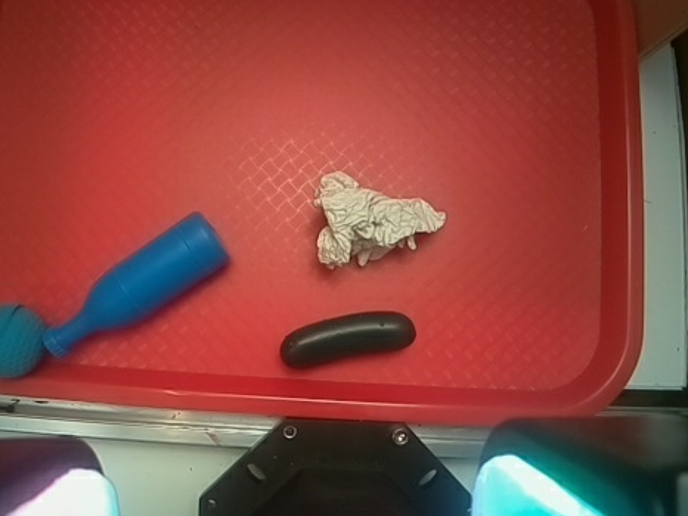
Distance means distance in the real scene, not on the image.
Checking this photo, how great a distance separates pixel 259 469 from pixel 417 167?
19.7 cm

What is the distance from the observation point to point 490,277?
298mm

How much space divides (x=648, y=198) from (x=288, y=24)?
252mm

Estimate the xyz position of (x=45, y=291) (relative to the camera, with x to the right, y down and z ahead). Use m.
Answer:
(-0.175, 0.019, 0.264)

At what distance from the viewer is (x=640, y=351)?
298 millimetres

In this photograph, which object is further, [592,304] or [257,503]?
[592,304]

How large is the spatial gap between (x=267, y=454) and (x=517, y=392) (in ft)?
0.491

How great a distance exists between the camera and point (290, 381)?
277mm

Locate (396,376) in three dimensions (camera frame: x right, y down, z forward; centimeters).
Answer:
(3.1, 6.9, 28.6)

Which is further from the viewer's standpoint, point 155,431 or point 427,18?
point 427,18

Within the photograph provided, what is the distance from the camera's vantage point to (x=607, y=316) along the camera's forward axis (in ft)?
0.995

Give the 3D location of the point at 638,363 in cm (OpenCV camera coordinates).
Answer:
(17.5, 6.2, 29.8)

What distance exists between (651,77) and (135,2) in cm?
33.9

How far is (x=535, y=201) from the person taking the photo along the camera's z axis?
0.307m

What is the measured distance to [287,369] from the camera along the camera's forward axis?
10.94 inches

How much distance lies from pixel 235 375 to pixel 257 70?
0.603ft

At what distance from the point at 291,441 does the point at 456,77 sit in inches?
9.38

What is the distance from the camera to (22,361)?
0.241m

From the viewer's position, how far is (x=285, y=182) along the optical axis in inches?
11.40

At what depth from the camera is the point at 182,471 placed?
0.868ft
